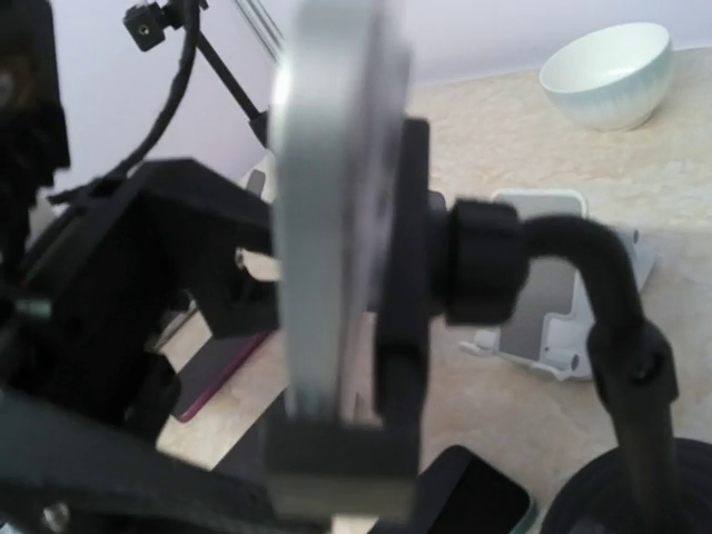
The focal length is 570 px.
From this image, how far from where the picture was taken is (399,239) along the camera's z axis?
9.7cm

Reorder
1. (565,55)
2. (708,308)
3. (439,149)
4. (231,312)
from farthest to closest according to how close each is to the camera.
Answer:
1. (439,149)
2. (565,55)
3. (708,308)
4. (231,312)

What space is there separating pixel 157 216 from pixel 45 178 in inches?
1.86

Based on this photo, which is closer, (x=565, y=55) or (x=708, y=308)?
(x=708, y=308)

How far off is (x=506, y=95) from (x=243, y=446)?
19.26 inches

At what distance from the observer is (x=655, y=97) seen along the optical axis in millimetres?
422

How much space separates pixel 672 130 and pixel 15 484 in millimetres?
496

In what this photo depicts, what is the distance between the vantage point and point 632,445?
0.449 ft

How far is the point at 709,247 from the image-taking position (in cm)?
32.5

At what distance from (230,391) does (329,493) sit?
437 millimetres

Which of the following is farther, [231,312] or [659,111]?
[659,111]

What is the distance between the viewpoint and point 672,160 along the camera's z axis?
40.2 centimetres

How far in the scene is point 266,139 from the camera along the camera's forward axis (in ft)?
1.790

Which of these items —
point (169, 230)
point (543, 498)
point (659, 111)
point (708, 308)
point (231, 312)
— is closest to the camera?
point (169, 230)

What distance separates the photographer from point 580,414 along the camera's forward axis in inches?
11.64

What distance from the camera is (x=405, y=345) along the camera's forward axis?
0.084 metres

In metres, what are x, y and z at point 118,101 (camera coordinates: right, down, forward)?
(-0.372, -0.265, 0.852)

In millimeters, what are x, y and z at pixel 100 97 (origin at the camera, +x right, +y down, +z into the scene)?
(-395, -269, 833)

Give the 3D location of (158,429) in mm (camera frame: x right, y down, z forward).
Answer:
(-62, 52, 174)

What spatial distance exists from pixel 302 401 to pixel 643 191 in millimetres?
401

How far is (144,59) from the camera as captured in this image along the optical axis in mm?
868

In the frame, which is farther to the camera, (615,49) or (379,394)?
(615,49)

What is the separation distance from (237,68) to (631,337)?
96.8 cm
